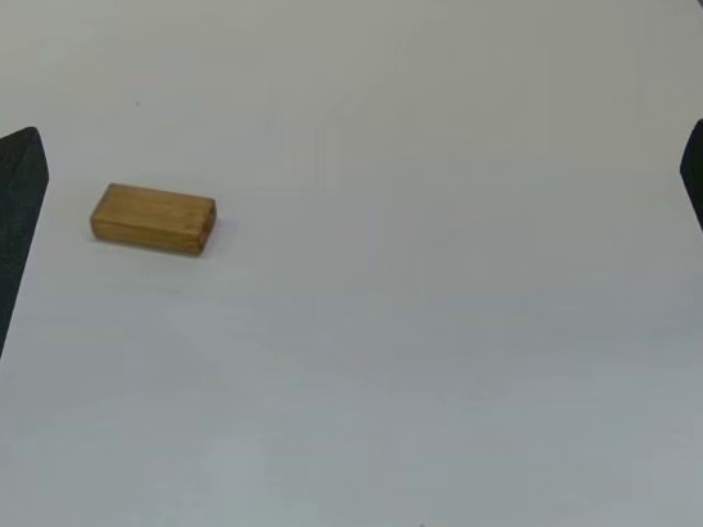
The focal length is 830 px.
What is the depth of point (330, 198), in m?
0.440
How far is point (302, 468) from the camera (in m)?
0.317
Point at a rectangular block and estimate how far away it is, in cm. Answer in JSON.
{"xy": [144, 217], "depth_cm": 41.3}
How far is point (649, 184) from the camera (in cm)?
44.5
